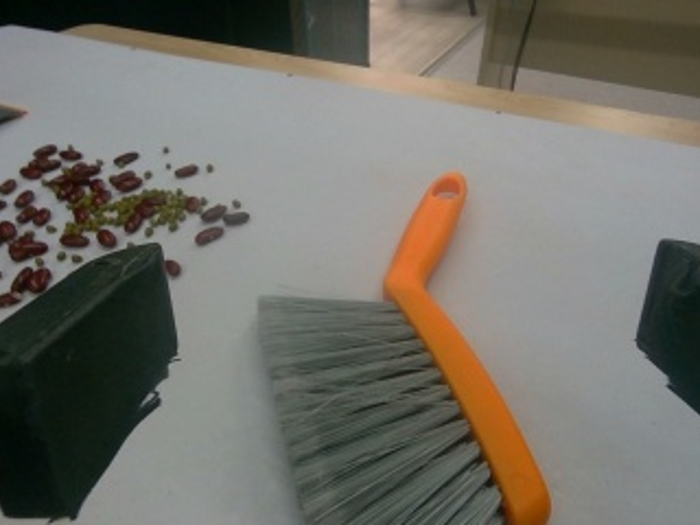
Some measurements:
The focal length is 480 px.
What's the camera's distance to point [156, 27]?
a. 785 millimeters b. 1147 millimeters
b.
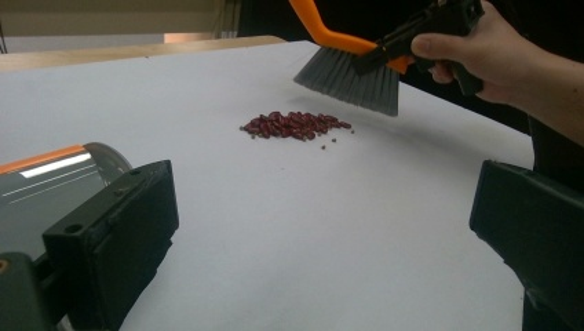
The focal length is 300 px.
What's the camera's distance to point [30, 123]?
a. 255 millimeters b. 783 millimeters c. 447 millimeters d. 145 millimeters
a.
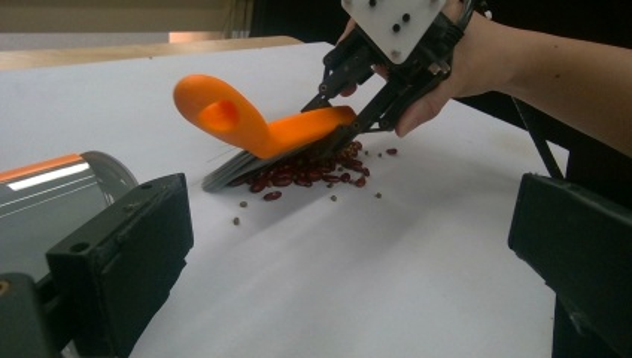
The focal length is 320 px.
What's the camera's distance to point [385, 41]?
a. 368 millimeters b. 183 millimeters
b.
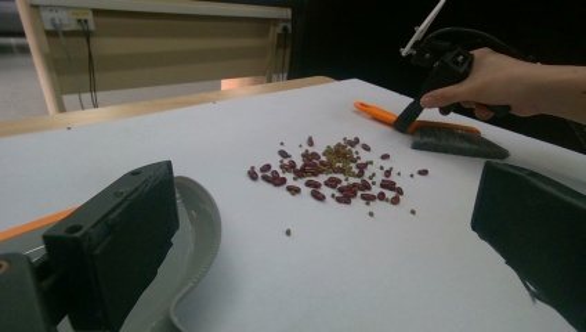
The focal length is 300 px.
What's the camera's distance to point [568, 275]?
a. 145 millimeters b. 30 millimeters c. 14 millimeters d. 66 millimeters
d.
